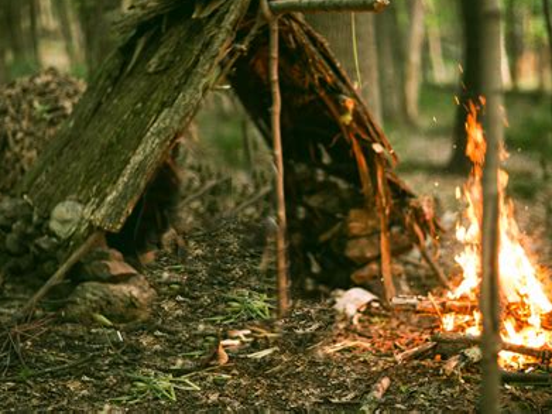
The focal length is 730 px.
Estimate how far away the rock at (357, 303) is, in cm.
564.8
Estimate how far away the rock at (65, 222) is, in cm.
514.5
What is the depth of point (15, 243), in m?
5.49
